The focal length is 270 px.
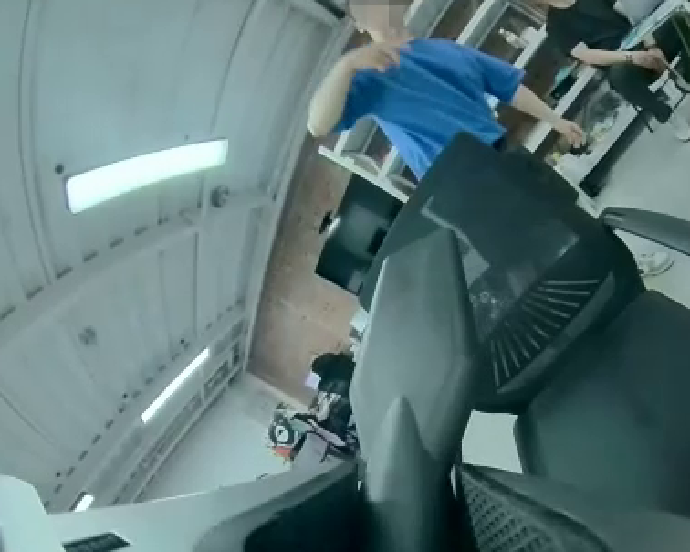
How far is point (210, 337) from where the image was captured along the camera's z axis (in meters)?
4.236

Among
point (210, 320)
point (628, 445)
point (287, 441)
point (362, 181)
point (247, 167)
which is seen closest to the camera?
point (628, 445)

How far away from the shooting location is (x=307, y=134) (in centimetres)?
326.7

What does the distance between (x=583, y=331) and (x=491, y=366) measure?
0.228 metres

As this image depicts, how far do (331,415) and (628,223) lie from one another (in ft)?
13.220

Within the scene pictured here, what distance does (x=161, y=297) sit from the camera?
301.4 centimetres

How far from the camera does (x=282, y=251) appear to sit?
4.135 m

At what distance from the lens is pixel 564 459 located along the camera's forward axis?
354 millimetres

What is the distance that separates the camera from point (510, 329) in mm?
536

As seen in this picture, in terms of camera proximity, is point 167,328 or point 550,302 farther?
point 167,328

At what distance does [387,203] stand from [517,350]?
2.371m

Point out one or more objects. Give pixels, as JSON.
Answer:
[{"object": "dark nozzle", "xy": [407, 459]}]

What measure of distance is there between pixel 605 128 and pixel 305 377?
218.76 inches

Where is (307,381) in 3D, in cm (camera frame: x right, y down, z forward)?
(-76.4, 196.7, 507.8)

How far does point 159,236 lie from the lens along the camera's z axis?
2391 mm

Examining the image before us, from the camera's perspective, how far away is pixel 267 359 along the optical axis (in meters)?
5.409

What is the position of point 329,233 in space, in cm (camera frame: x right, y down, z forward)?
(-17.4, -47.2, 312.7)

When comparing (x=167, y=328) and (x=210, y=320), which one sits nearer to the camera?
(x=167, y=328)
